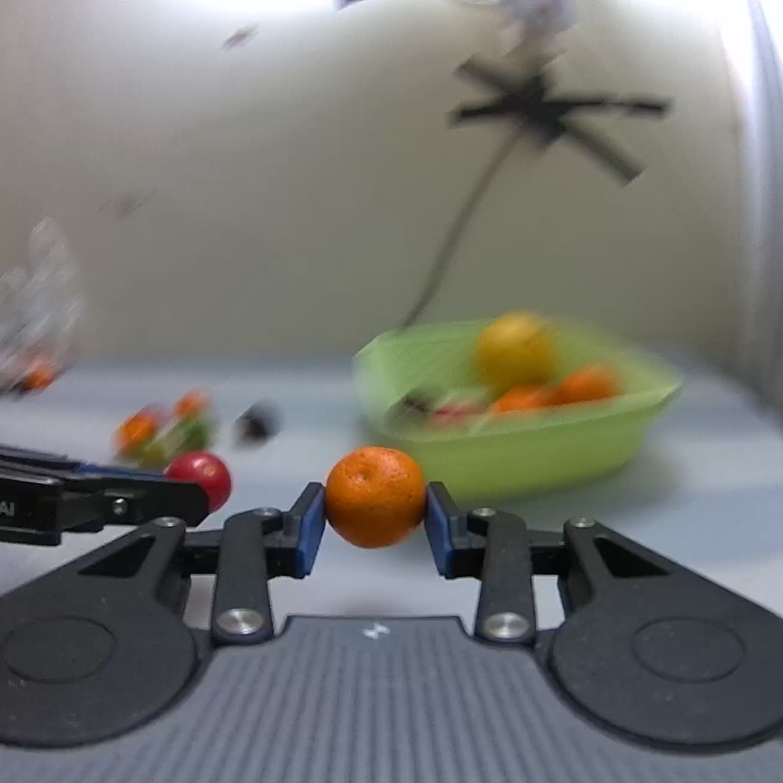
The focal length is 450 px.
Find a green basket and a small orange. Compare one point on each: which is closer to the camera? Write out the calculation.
Green basket: pixel (535, 446), depth ~ 21.3 cm
Small orange: pixel (376, 497), depth ~ 12.9 cm
Compare the depths: 12.9 < 21.3
Answer: small orange
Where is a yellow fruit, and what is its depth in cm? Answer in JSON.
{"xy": [517, 350], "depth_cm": 30.8}
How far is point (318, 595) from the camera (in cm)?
19.0
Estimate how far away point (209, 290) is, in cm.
52.8
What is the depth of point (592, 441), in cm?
21.9
